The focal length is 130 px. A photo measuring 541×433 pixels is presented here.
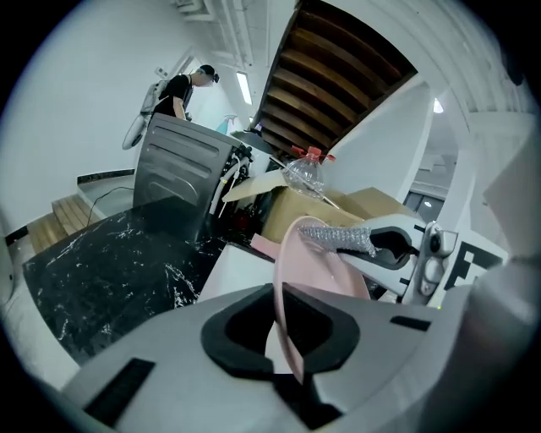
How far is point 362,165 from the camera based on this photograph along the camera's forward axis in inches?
44.77

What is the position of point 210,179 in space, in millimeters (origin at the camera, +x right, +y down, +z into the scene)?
(-277, -177, 529)

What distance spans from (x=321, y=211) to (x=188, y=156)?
2.022ft

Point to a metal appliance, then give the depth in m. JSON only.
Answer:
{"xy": [181, 173], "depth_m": 0.511}

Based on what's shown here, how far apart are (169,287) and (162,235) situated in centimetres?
14.2

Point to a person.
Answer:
[181, 88]

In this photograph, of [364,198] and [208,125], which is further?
[208,125]

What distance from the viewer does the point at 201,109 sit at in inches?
72.42

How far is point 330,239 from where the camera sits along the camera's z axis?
150mm

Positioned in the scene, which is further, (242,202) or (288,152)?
(288,152)

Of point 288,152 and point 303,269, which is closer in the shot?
point 303,269

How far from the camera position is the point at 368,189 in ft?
2.924

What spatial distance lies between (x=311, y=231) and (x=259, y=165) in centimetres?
121.3

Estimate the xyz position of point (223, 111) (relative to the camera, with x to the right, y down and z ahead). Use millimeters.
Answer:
(-1174, -2594, 2419)

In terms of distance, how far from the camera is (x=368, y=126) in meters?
1.189

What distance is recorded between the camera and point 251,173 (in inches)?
47.70

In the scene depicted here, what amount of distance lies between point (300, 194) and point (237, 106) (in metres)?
3.861

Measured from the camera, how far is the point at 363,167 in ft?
3.601

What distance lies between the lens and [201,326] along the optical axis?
0.045 metres
